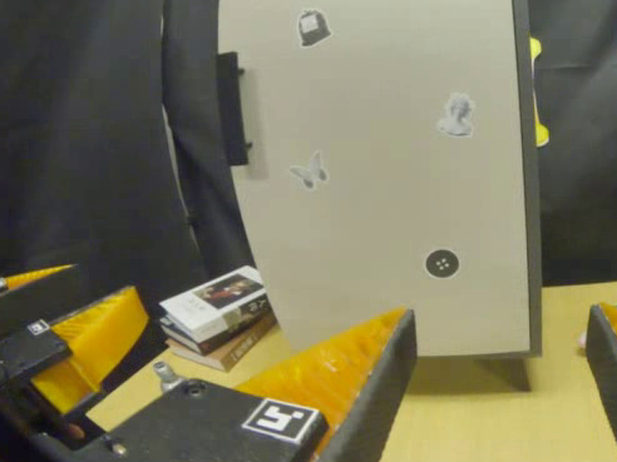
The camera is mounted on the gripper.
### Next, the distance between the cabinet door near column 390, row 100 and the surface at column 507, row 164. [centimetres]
around 14.8 centimeters

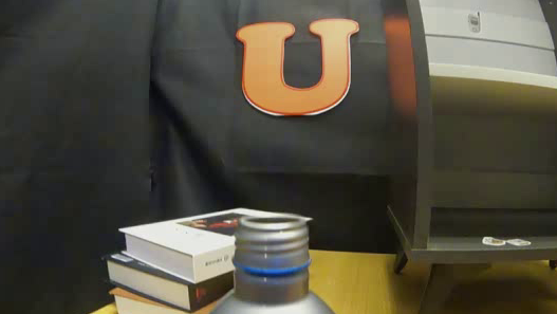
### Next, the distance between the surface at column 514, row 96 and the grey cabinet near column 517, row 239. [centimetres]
around 19.3 centimeters

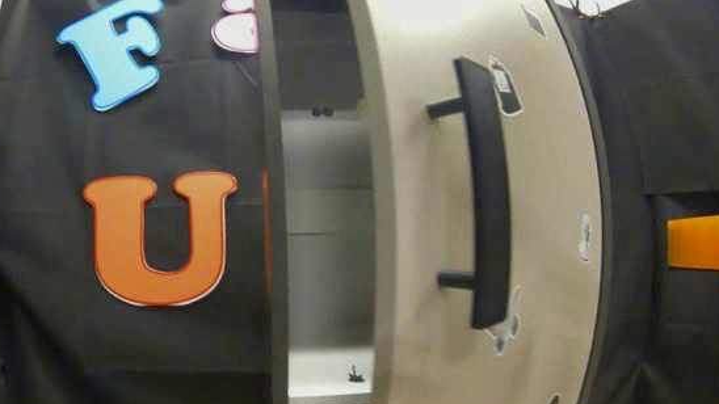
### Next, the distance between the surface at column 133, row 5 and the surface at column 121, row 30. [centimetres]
around 9.1 centimeters

